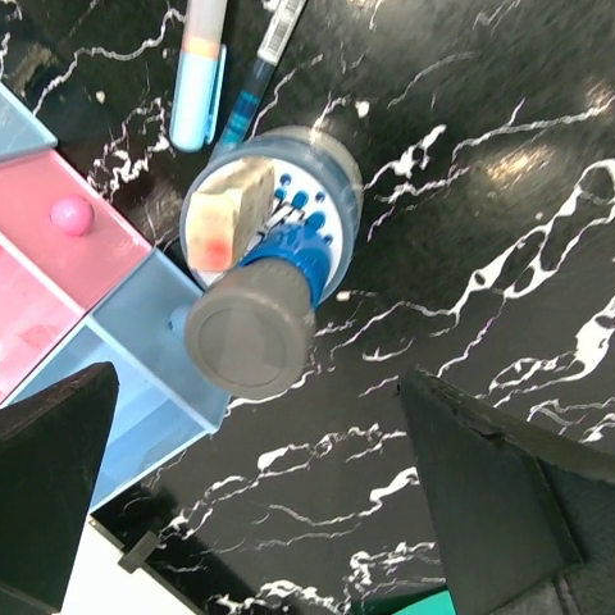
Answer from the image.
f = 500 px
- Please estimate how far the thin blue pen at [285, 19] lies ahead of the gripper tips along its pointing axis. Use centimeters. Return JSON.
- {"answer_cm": 14.2}
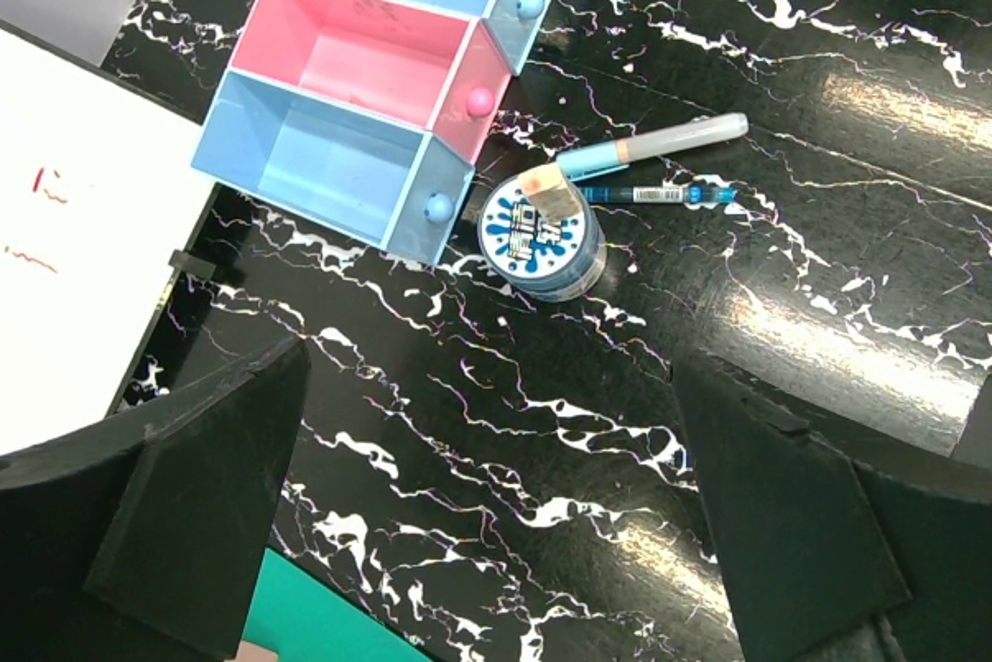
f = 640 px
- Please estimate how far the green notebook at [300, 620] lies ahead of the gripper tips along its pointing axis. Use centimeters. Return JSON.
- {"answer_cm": 1.4}
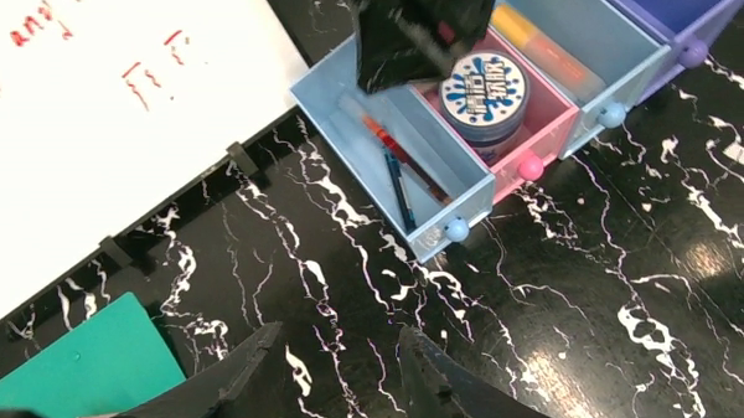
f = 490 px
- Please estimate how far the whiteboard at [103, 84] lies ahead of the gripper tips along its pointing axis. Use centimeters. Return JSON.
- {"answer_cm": 29.0}
